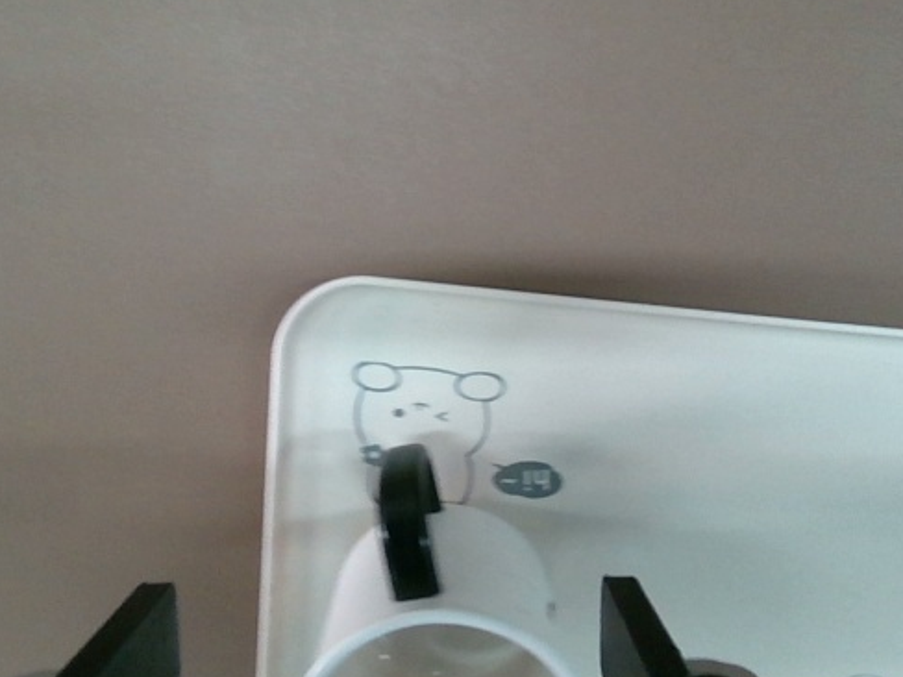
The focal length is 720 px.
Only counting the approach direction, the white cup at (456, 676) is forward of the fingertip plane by 13.4 cm.
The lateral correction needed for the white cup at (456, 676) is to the right.
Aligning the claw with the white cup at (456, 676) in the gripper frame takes 1.8 cm to the right and 10.1 cm down.
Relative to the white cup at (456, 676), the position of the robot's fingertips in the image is higher.
